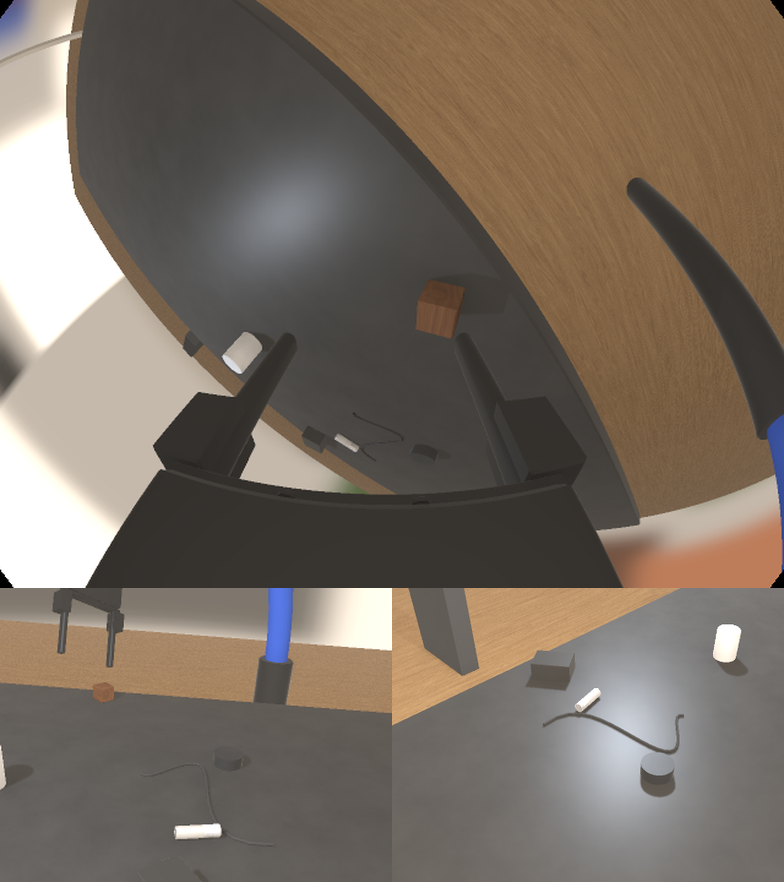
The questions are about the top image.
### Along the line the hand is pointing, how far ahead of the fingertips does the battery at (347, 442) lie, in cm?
It's 25.6 cm.

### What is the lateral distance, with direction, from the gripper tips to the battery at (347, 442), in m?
0.075 m left, more or less.

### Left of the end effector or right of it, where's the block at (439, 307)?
Right.

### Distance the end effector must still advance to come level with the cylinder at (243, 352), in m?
Roughly 0.189 m ahead of the tips.

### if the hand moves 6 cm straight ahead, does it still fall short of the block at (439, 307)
no

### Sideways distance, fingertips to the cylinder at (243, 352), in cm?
Best guess: 20.3 cm left.

